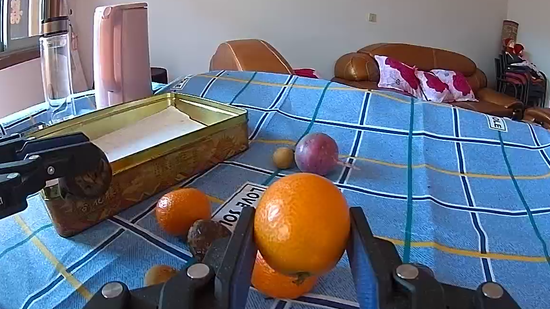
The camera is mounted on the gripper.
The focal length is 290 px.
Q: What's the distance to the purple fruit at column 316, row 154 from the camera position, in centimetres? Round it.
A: 32 centimetres
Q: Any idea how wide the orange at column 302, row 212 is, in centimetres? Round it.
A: 3 centimetres
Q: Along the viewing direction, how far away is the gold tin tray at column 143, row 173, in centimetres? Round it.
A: 26 centimetres
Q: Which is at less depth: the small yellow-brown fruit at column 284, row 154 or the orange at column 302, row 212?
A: the orange
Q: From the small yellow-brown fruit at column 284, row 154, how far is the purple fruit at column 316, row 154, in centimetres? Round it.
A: 5 centimetres
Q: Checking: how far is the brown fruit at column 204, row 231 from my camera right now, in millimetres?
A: 191 millimetres
